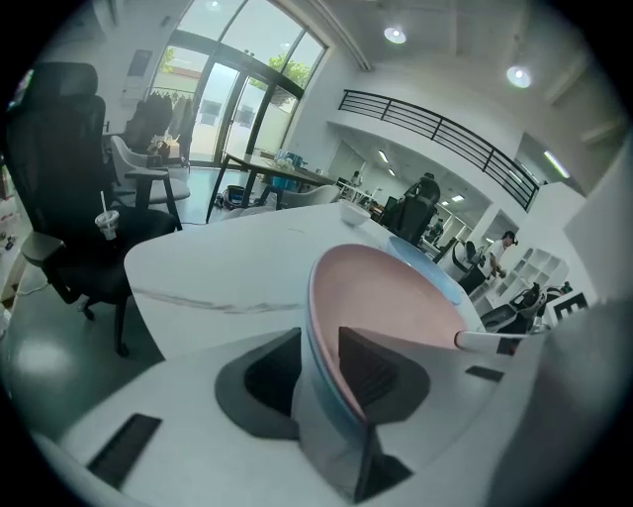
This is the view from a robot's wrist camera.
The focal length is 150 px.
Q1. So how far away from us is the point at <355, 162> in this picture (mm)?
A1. 6250

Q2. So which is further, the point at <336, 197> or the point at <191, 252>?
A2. point at <336, 197>

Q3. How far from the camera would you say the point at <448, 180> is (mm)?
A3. 3228

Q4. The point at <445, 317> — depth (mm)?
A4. 138

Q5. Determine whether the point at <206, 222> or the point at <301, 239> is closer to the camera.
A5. point at <301, 239>

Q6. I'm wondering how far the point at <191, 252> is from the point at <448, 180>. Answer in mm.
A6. 5477

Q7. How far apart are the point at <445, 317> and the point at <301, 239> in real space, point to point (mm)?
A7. 233

